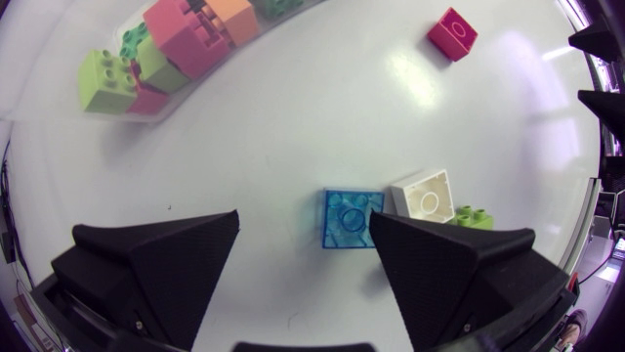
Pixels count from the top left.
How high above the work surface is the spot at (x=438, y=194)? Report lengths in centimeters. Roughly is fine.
2 centimetres.
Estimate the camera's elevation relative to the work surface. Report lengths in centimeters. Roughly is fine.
13 centimetres.
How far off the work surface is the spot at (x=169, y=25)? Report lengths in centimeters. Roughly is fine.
6 centimetres.
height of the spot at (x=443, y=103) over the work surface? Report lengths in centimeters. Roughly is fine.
0 centimetres.
